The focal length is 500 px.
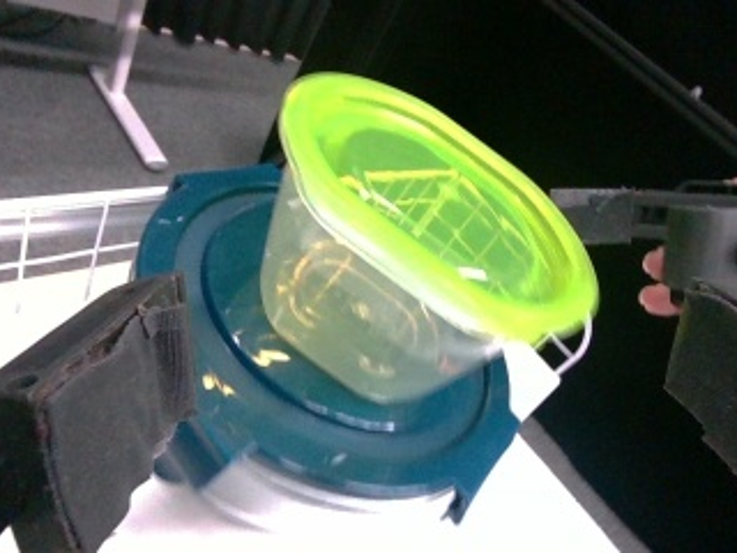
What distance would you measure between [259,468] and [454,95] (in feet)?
4.200

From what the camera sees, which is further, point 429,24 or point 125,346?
point 429,24

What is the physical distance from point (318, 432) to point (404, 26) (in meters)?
1.396

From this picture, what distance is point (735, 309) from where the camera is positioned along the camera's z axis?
0.243 ft

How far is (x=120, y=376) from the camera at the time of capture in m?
0.072

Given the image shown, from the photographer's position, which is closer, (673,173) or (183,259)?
(183,259)

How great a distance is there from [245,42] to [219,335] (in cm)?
264.6

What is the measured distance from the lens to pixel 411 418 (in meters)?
0.164

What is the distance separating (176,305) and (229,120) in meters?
2.080

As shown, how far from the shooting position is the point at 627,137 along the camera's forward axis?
3.374 ft

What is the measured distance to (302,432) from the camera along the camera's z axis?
0.141 m

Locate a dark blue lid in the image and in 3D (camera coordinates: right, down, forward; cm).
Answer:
(242, 390), at (-3.5, 3.2, 14.1)

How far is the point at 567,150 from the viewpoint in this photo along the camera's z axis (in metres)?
1.112

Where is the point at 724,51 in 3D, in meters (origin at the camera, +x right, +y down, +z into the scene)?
(0.669, -0.422, 0.910)

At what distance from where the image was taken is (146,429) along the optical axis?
0.262ft

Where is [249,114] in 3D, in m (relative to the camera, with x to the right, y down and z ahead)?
(-0.498, -0.686, 2.124)

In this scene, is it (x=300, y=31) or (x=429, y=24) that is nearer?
(x=429, y=24)

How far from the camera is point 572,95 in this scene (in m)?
1.084

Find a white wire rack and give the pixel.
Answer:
[10,236]

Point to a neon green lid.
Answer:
(438, 217)
